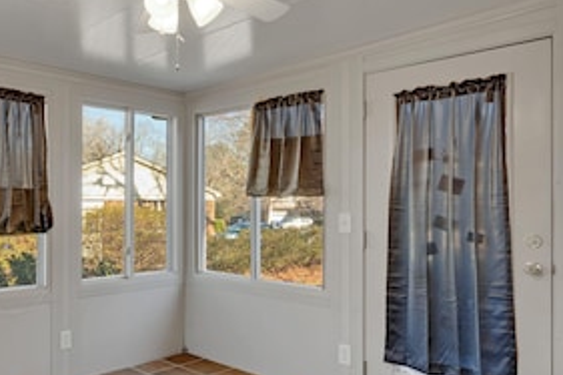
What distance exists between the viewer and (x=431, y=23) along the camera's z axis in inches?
134

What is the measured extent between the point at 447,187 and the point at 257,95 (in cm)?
156

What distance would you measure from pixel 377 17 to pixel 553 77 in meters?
0.89

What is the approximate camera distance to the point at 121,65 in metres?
3.74

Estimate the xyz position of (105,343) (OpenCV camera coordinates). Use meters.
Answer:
(-1.35, 1.20, 3.99)

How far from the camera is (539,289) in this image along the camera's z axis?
319 centimetres

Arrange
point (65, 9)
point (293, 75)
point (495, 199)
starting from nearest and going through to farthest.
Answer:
point (65, 9)
point (495, 199)
point (293, 75)

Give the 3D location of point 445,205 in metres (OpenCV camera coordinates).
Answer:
(0.86, 0.11, 3.43)

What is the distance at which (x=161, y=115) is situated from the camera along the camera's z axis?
15.0 feet

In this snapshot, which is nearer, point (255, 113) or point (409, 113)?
point (409, 113)

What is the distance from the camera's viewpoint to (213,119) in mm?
4685

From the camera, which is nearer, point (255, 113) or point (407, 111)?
point (407, 111)

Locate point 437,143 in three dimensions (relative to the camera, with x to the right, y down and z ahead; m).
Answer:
(0.83, -0.24, 3.48)

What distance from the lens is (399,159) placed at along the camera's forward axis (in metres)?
3.59

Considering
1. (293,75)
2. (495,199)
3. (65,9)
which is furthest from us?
(293,75)

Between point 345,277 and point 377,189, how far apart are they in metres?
0.61

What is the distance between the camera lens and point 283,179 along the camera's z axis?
161 inches

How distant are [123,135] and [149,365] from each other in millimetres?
1864

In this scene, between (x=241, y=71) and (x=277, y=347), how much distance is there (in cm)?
205

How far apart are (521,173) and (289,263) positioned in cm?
157

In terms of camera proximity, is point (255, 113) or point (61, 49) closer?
point (61, 49)

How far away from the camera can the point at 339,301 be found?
3823 millimetres

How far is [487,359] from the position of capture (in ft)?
10.7
